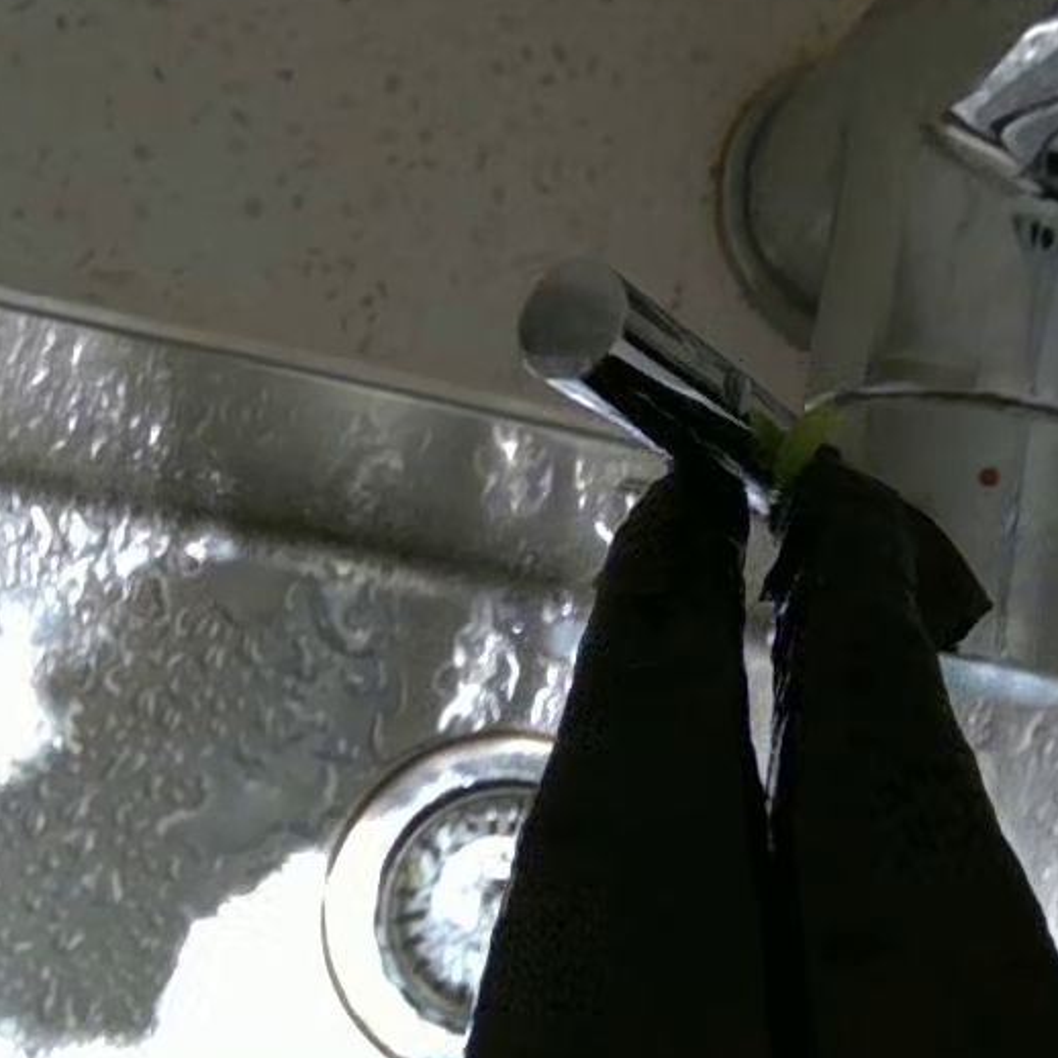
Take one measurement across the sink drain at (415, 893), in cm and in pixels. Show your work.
True size ≈ 9.6 cm
Edges: (373, 1041), (458, 742)
Size in pixels = √((458 - 373)² + (1041 - 742)²) = 311 px
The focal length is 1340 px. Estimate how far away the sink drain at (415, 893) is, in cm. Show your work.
Distance = focal length × true size / size in pixels = 1340 × 9.6 / 311 = 41.4 cm
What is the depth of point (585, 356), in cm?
11.8
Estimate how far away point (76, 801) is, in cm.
39.8
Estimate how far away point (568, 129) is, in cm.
22.6
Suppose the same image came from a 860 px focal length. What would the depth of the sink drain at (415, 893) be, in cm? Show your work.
Distance = focal length × true size / size in pixels = 860 × 9.6 / 311 = 26.5 cm
